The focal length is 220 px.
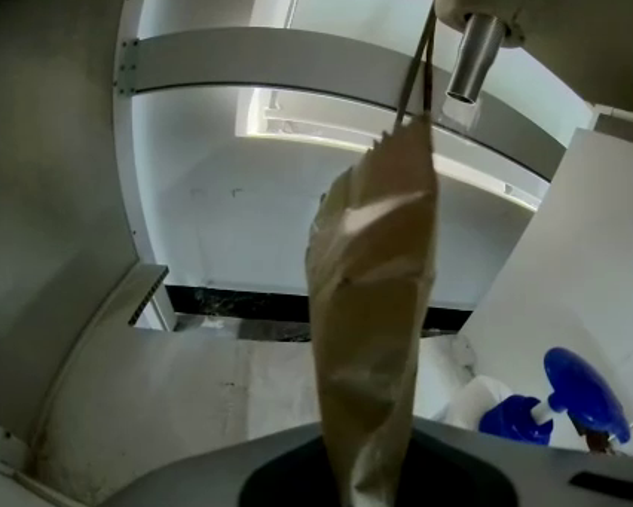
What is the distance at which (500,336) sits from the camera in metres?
0.207

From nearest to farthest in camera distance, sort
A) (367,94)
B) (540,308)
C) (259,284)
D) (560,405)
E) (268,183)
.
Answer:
(560,405)
(540,308)
(367,94)
(268,183)
(259,284)

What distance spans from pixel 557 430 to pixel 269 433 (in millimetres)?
288

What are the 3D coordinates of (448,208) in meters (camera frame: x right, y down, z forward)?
(0.260, -0.102, 0.412)

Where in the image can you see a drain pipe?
(473, 49)

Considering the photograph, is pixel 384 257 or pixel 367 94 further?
pixel 367 94

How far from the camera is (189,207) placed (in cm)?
43.4

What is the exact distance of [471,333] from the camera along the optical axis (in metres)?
0.261

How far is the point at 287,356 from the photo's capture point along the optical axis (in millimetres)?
261

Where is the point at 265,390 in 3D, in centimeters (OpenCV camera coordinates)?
(-6.2, 14.5, 21.8)

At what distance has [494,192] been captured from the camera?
0.388 m

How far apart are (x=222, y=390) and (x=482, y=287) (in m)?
0.638

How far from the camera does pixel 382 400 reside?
5.1 cm

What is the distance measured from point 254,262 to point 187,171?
0.719ft

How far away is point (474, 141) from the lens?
308 millimetres

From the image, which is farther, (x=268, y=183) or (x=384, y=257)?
(x=268, y=183)

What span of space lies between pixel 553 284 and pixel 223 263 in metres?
0.565

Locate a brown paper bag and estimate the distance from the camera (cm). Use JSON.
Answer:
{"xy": [372, 309], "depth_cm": 5.3}

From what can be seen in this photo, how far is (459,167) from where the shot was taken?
1.539ft
